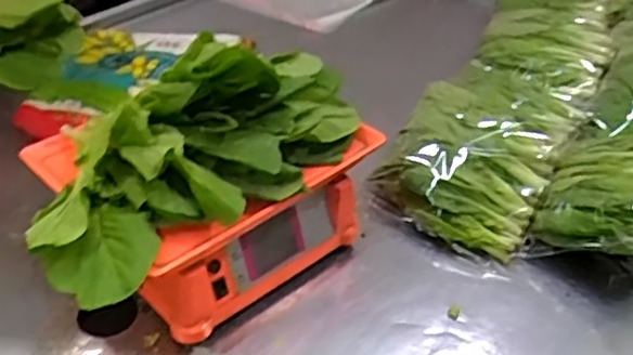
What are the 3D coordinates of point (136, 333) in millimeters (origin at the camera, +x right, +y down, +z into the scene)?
(-174, 151, 639)

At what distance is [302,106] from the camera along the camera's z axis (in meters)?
0.705

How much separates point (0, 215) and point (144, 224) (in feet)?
0.929

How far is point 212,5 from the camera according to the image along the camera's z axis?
1.123 metres

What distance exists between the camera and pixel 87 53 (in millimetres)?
1013

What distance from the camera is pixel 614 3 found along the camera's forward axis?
3.338ft

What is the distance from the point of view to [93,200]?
580mm

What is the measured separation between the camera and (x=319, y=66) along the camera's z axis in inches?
28.44

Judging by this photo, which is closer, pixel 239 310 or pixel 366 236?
pixel 239 310

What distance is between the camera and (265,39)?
1.106m

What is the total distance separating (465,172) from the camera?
29.01 inches

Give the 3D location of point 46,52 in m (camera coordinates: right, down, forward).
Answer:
(-0.304, -0.141, 0.746)

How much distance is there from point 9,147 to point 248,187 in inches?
15.92

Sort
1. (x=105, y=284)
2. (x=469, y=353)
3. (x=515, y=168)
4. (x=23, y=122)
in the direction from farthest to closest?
(x=23, y=122)
(x=515, y=168)
(x=469, y=353)
(x=105, y=284)

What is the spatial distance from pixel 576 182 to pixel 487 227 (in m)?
0.113

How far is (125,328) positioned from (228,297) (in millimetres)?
109

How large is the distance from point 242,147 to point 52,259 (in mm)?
185

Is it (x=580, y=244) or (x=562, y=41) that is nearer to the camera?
(x=580, y=244)

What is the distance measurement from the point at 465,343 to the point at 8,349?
0.434m

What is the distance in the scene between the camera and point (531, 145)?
0.747 metres

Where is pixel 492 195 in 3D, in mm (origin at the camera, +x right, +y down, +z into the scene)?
(195, 20, 732)

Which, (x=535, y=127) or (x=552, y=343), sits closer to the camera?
(x=552, y=343)

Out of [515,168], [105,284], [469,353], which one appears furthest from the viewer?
[515,168]
